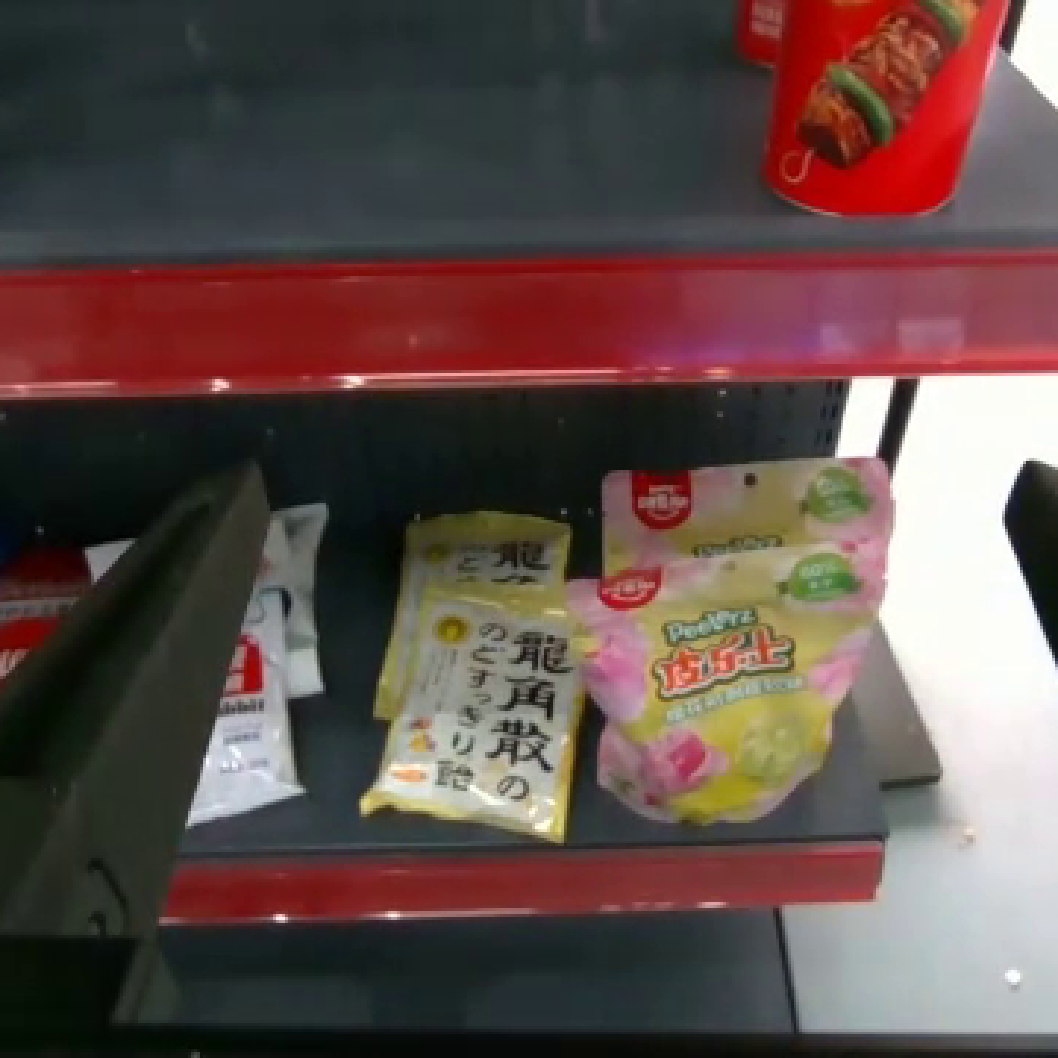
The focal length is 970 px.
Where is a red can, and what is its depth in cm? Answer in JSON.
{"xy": [886, 60], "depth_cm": 27.6}
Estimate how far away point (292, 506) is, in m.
0.808
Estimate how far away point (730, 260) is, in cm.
30.0
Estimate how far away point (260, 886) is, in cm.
61.9
